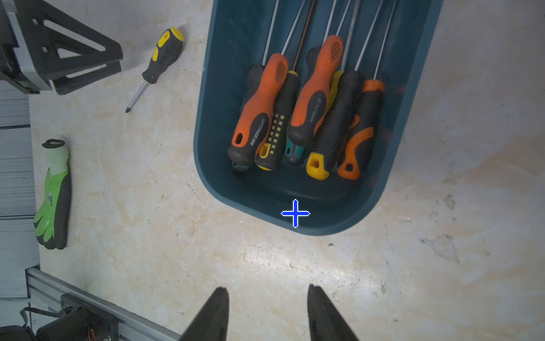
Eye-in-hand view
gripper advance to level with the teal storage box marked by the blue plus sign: 3.1 in
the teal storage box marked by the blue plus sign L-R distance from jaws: right 0.9 in
